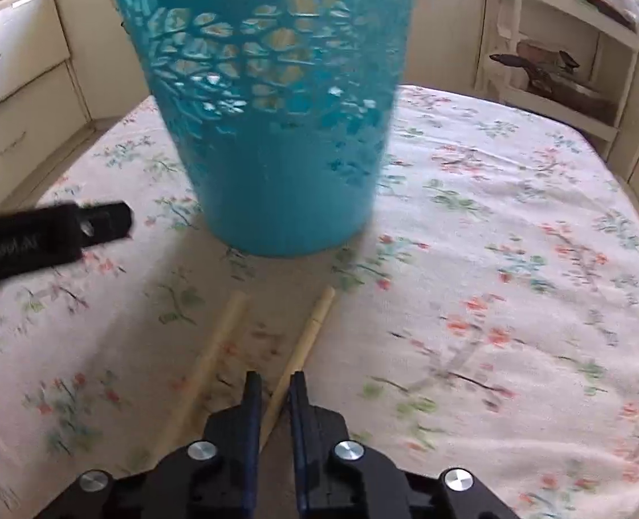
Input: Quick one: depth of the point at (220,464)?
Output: 6.8 centimeters
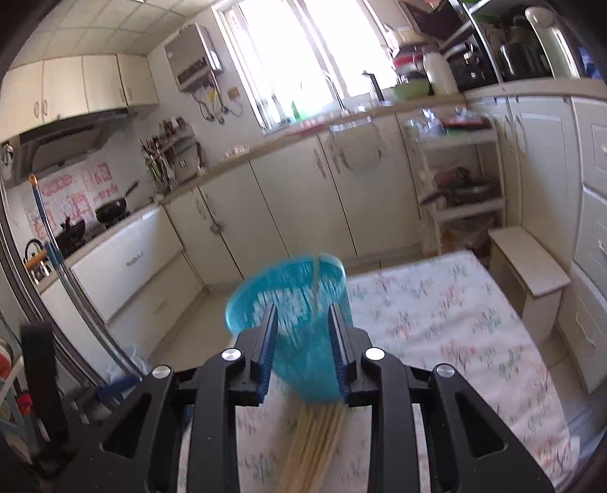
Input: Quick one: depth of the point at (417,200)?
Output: 99.0 centimeters
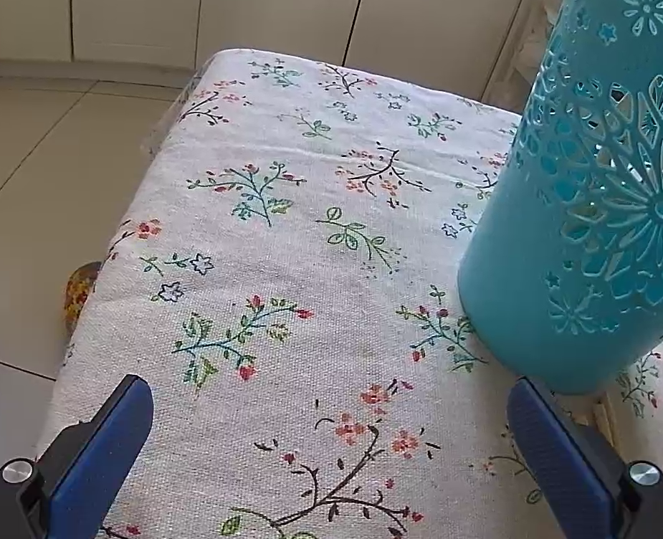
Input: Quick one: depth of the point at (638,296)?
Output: 11.7 centimeters
